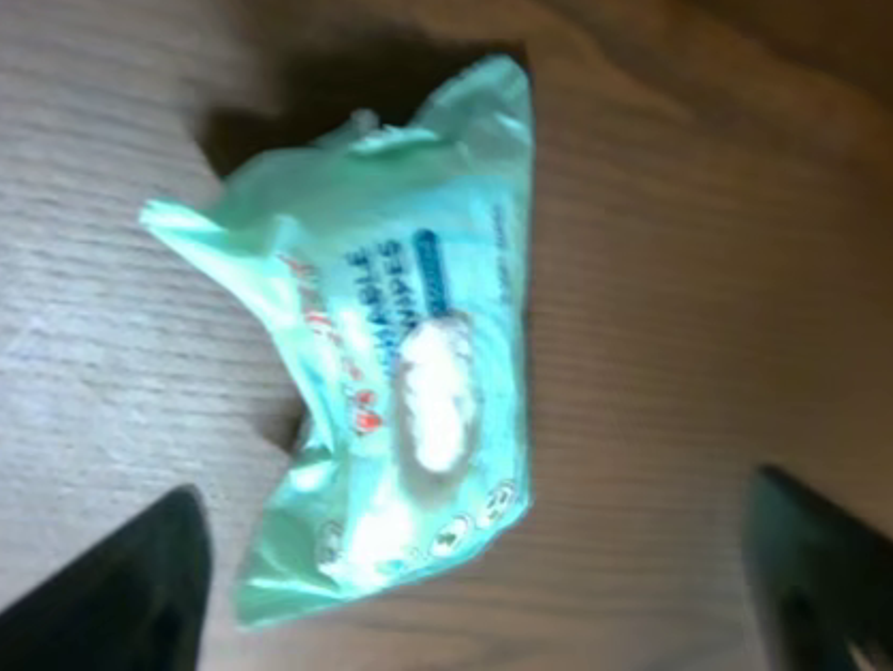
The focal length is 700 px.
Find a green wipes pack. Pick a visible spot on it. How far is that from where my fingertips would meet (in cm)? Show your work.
Where the fingertips would meet: pixel (460, 537), depth ~ 9.5 cm
Green wipes pack: pixel (362, 236), depth ~ 11.9 cm
Ahead = object depth - fingertip depth = 11.9 - 9.5 = 2.4 cm
Right of the fingertips ~ -1.7 cm
Down from the fingertips ~ -4.3 cm
Distance = sqrt(ahead**2 + right**2 + down**2) = sqrt(2.4**2 + (-1.7)**2 + (-4.3)**2) = 5.2 cm
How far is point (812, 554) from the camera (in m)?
0.08
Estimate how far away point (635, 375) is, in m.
0.20
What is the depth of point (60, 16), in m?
0.13
